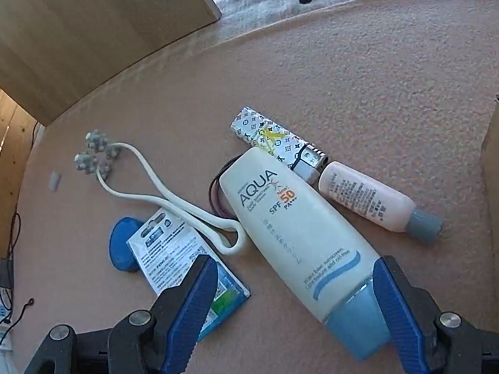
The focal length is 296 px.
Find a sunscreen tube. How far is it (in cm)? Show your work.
Position in the image: (300, 249)
Opposite edges: (281, 278), (345, 219)
Span in pixels = sqrt((345 - 281)^2 + (278 - 219)^2) = 87 px
Actual span: about 4.6 cm
Depth = focal length * actual span / span in pixels = 296 * 4.6 / 87 = 15.7 cm
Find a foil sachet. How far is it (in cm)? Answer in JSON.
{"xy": [183, 259], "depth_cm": 20.0}
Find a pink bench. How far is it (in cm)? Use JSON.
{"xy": [388, 91], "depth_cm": 18.6}
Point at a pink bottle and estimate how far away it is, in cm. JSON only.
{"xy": [376, 204], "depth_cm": 15.0}
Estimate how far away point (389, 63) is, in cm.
19.3
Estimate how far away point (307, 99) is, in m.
0.212
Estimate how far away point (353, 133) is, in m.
0.188
